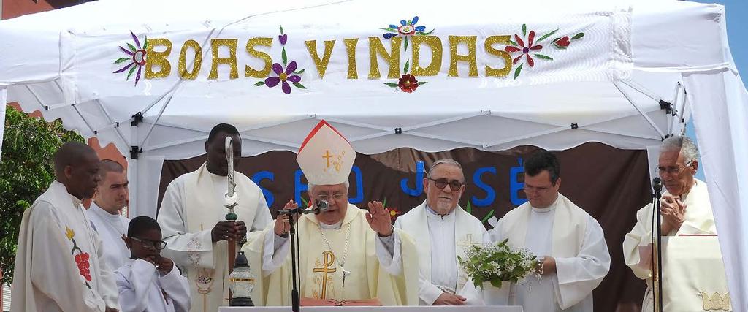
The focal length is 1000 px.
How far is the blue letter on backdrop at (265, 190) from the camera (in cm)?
1023.4
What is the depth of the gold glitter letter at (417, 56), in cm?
666.8
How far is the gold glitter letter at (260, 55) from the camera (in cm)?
677.7
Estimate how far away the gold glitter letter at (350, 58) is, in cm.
672.3
